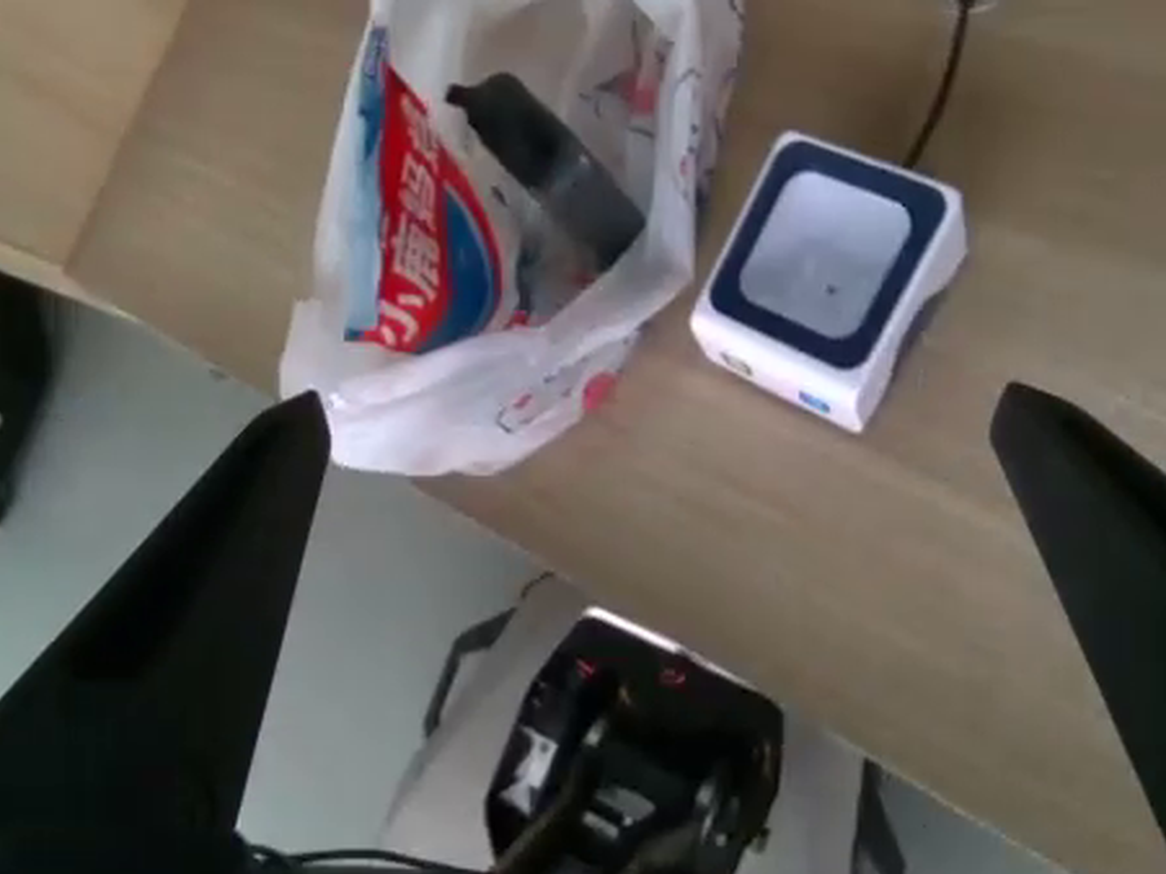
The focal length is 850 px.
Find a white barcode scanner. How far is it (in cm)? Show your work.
Position in the image: (841, 257)
Endpoints: (736, 227), (916, 318)
Span in pixels = √((916 − 736)² + (318 − 227)²) = 202 px
Physical span ≈ 9.4 cm
Distance = focal length × physical span / span in pixels = 850 × 9.4 / 202 = 39.6 cm
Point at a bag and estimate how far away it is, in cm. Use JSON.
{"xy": [445, 399], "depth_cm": 44.0}
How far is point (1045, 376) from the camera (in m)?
0.403
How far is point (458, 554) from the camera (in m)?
1.362
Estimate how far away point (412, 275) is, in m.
0.441
